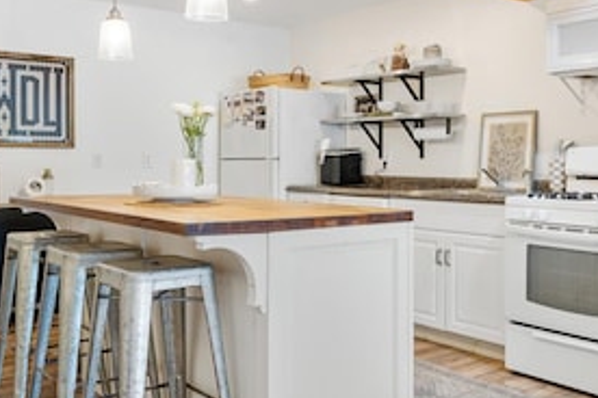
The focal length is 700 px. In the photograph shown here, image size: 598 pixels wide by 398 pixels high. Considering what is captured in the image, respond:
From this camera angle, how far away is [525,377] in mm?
3580

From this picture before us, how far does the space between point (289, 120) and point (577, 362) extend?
2811 millimetres

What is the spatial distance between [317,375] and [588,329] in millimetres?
1662

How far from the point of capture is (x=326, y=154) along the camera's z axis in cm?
541

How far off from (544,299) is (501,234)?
479 millimetres

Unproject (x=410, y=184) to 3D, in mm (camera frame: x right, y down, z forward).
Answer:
(800, -103, 5103)

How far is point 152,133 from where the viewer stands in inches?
217

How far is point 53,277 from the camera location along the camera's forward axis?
285cm

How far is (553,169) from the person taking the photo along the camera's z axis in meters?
4.11

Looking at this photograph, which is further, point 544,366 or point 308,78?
point 308,78

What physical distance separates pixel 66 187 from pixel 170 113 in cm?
104

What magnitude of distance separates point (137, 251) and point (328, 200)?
2415mm

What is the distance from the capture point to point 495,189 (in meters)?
4.49

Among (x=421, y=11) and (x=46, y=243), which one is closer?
(x=46, y=243)

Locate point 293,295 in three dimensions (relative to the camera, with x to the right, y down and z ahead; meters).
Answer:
(-0.02, 0.29, 2.15)

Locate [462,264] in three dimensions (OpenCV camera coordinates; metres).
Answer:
(0.93, 0.38, 4.03)

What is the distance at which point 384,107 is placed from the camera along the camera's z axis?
4.98m

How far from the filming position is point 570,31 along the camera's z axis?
3.82m

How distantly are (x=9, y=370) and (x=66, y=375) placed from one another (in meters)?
1.46

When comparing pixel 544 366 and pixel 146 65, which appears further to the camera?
pixel 146 65

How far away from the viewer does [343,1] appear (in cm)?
530
